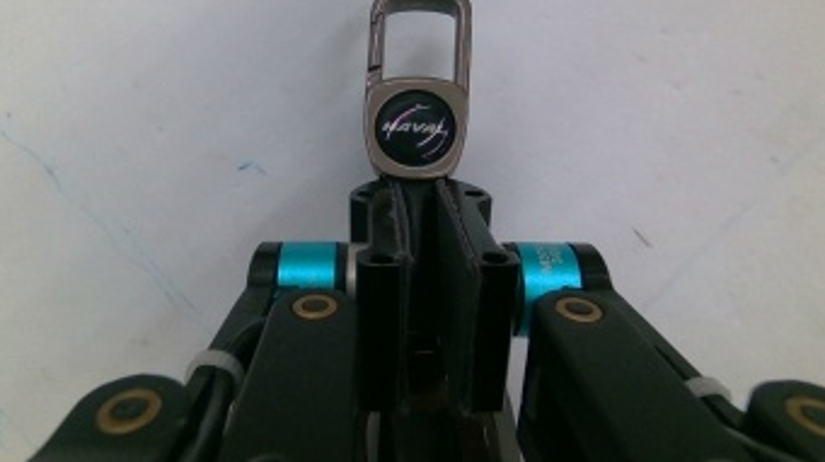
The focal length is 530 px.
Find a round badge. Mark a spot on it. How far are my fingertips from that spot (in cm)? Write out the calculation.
Where the fingertips would meet: at (413, 228), depth: about 11.2 cm
Round badge: at (417, 129), depth: about 8.8 cm
Ahead = object depth - fingertip depth = 8.8 - 11.2 = -2.4 cm
Right of the fingertips: about -0.2 cm
Down from the fingertips: about -1.8 cm
Straight-line distance = sqrt(ahead^2 + right^2 + down^2) = sqrt((-2.4)^2 + (-0.2)^2 + (-1.8)^2) = 3.0 cm
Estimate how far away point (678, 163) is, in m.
0.125
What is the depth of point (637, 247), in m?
0.124
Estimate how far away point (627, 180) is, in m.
0.125
